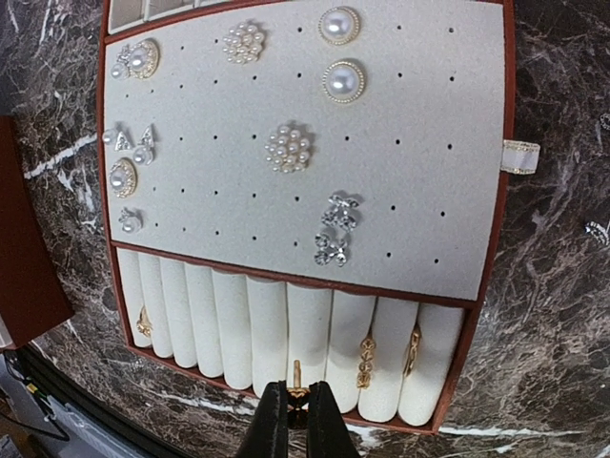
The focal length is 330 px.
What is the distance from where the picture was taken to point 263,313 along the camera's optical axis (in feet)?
0.378

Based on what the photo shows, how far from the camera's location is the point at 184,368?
14.1cm

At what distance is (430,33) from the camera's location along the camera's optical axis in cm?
7.3

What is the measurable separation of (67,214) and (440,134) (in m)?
0.212

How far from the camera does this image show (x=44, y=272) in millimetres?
192

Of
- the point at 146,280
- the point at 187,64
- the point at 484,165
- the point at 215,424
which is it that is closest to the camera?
the point at 484,165

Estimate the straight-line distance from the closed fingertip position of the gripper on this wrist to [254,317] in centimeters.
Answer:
3.5

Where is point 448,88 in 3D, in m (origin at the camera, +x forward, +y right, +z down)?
(0.075, 0.041, -0.038)

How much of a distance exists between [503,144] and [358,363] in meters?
0.086

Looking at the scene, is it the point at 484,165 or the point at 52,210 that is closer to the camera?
the point at 484,165

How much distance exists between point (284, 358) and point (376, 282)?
4.9 cm

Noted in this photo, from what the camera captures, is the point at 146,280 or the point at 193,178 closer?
the point at 193,178

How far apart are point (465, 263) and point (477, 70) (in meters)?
0.055

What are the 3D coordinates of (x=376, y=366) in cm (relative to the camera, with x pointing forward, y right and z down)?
(10.7, 2.9, 4.9)

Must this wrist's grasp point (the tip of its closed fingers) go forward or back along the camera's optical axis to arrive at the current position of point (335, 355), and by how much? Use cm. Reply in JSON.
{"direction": "forward", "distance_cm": 1.8}

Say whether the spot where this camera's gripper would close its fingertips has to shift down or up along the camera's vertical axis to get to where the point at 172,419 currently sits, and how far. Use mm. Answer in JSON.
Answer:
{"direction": "down", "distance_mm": 85}

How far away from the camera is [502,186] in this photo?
0.077 m

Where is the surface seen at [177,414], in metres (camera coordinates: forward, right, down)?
(0.193, -0.082, 0.129)

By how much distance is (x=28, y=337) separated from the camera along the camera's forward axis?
16.5 centimetres

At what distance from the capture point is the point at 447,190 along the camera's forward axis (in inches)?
3.25

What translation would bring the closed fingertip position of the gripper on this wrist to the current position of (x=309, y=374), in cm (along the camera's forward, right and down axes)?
(2.3, 0.5, 0.3)

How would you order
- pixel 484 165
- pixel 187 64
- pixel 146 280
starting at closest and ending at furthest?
pixel 484 165
pixel 187 64
pixel 146 280

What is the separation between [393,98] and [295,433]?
0.557 feet

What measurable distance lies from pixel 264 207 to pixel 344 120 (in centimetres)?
3.7

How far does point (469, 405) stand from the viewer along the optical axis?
0.397 feet

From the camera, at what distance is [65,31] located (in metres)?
0.143

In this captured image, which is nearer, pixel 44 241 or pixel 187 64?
pixel 187 64
